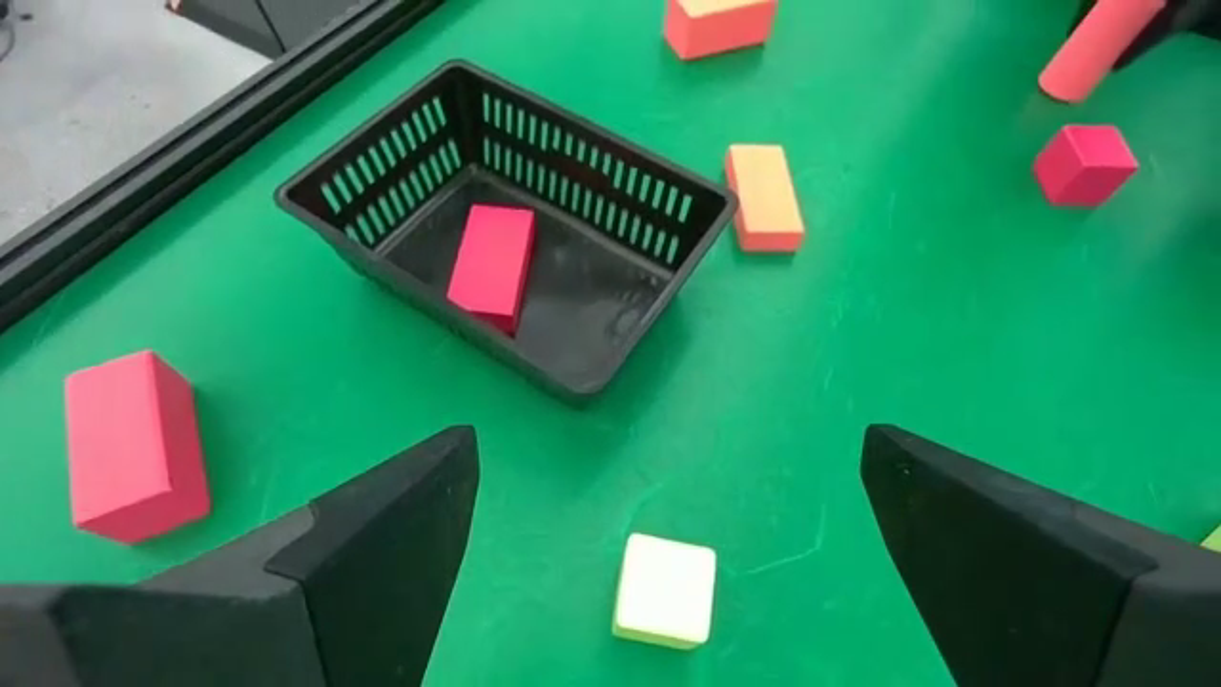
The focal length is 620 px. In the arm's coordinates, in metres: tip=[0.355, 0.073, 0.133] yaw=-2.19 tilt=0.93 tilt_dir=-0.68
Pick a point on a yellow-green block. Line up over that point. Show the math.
Yellow-green block: at (666, 590)
Spot straight below the gripper: (619, 593)
Error right in the picture ≈ 0.015 m
Error up in the picture ≈ 0.001 m
Picture right, in the arm's axes = (cos(yaw), sin(yaw)) = (cos(-2.19), sin(-2.19)) = (-0.580, -0.814)
Picture up, in the arm's axes = (-sin(yaw), cos(yaw)) = (0.814, -0.580)
Move = error right × picture right + error up × picture up = 0.015 × (-0.580, -0.814) + 0.001 × (0.814, -0.580) = (-0.008, -0.013) m
Target = tip + move = (0.355, 0.073) + (-0.008, -0.013) = (0.347, 0.060) m
Length of the move = √((-0.008)² + (-0.013)²) = 0.015 m
Lined up already (within 0.02 m)? 0.015 < 0.02, so yes
